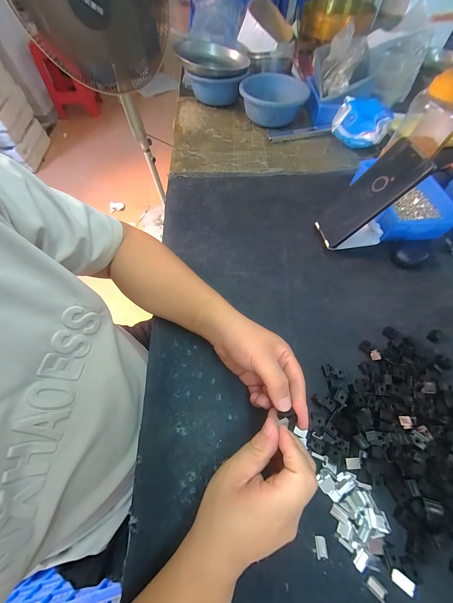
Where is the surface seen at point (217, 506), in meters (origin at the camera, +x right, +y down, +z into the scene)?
(-0.007, 0.176, 0.179)

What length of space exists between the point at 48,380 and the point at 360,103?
849mm

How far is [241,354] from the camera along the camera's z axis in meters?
0.240

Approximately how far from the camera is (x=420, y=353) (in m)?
0.318

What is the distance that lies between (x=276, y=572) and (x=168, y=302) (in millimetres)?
327

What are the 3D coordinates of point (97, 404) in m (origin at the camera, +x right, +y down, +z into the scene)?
(-0.159, 0.127, 0.260)

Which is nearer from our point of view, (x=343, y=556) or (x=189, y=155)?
(x=343, y=556)

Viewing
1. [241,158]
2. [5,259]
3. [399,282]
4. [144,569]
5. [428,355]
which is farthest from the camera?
[241,158]

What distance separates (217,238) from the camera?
429 millimetres

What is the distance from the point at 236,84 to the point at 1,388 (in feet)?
3.133

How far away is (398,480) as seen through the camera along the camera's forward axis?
0.814 ft

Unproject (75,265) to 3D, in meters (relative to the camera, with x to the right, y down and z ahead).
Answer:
(-0.192, -0.046, 0.268)

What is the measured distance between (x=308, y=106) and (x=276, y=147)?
0.652 ft

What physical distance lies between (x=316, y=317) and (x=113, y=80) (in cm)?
112.1

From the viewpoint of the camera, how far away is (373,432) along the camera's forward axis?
0.253m

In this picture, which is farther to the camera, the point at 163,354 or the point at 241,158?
the point at 241,158

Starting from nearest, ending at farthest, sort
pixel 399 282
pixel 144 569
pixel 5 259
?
pixel 5 259
pixel 144 569
pixel 399 282

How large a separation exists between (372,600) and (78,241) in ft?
1.646

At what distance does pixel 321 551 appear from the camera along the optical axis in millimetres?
227

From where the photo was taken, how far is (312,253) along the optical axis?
41.8cm

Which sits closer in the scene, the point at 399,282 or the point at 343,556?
the point at 343,556

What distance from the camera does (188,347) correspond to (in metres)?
0.325

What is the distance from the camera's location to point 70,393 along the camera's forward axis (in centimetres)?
24.3
